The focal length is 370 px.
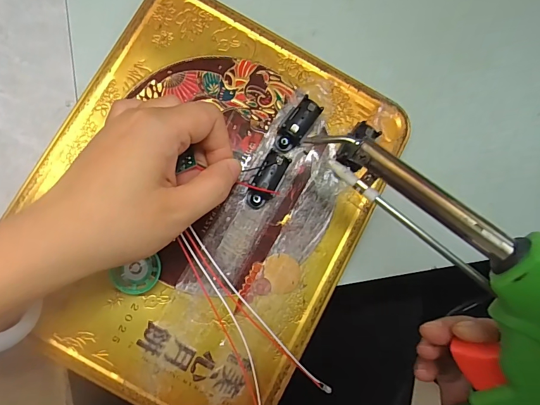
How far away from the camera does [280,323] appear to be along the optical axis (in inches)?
8.71

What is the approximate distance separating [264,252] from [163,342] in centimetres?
7.9

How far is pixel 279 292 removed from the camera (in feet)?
0.73

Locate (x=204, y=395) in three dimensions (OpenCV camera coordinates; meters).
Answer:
(-0.038, 0.111, 0.209)

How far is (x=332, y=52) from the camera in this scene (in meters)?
0.53

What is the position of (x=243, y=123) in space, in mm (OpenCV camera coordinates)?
(-17, -50, 231)

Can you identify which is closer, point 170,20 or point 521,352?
point 521,352

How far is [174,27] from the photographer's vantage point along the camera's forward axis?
0.761ft

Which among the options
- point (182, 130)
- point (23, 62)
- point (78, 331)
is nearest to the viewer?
point (182, 130)

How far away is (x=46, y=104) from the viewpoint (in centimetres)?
22.6

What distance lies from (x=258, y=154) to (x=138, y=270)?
0.328 feet

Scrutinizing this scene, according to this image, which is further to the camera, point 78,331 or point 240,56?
point 240,56

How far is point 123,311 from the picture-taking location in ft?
0.68

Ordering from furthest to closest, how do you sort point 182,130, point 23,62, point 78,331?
1. point 23,62
2. point 78,331
3. point 182,130

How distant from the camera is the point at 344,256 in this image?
0.23 metres

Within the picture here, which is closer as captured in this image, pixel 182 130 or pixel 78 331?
pixel 182 130

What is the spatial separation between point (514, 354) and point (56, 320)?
233mm

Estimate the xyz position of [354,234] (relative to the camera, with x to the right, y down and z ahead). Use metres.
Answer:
(0.052, 0.020, 0.235)

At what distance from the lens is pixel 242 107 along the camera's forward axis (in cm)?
23.2

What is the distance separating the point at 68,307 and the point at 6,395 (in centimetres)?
71.7

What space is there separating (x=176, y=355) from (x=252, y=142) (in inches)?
5.33

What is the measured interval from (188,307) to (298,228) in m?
0.08

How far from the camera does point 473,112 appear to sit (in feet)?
1.38
